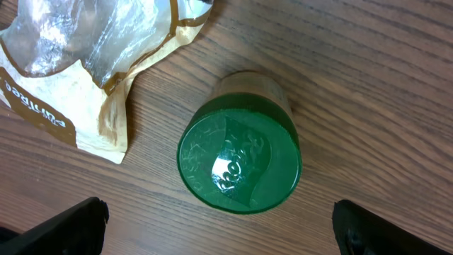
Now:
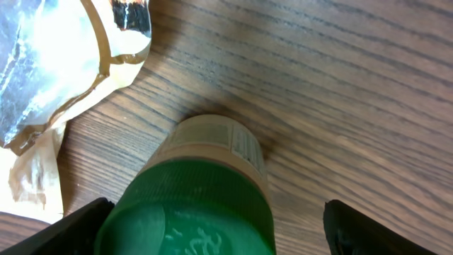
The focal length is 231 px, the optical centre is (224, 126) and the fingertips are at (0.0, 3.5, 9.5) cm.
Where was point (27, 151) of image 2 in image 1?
[111, 94]
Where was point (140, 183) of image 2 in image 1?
[208, 106]
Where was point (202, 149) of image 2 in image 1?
[248, 89]
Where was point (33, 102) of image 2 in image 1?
[124, 53]
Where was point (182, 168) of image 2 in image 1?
[238, 96]
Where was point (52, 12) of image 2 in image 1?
out of view
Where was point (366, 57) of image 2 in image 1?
[383, 23]
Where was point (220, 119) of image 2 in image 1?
[257, 75]
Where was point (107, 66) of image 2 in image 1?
[175, 27]
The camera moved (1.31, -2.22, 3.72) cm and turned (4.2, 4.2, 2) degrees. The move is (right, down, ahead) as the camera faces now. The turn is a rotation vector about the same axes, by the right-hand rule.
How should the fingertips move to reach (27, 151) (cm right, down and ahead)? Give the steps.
In image 1: (111, 94)
Lens distortion: small
With the camera's turn undone = (111, 94) rotated by (-4.2, -4.2, -2) degrees = (89, 115)
Disparity in x = 89 - 27 = 62 px
Pixels from centre = 89 - 224 = -135 px
Depth = (focal length * move right - pixels from centre * move ahead) / disparity = (231 * 1.31 - (-135) * 3.72) / 62 = (302.61 - (-502.2)) / 62 = 804.81 / 62 = 13.0 cm
Right of the camera: about -11.3 cm
Down from the camera: about 1.4 cm
Offset = (right, down, depth) - fingertips = (-11.3, 1.4, 13.0) - (0.0, 3.5, 9.5) = (-11.3, -2.1, 3.5) cm
Between the fingers? no
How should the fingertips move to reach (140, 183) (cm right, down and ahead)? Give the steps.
In image 1: (208, 106)
Lens distortion: small
With the camera's turn undone = (208, 106) rotated by (-4.2, -4.2, -2) degrees = (191, 124)
Disparity in y = 124 - 183 = -59 px
Pixels from centre = 124 - 126 = -2 px
Depth = (focal length * move down - pixels from centre * move ahead) / disparity = (231 * (-2.22) - (-2) * 3.72) / (-59) = (-512.82 - (-7.44)) / (-59) = -505.38 / (-59) = 8.6 cm
Right of the camera = (x - centre x) * depth / focal length = (140 - 224) * 8.6 / 231 = -3.1 cm
Down from the camera = (y - centre y) * depth / focal length = (183 - 126) * 8.6 / 231 = 2.1 cm
Offset = (right, down, depth) - fingertips = (-3.1, 2.1, 8.6) - (0.0, 3.5, 9.5) = (-3.1, -1.4, -0.9) cm
Between the fingers? maybe
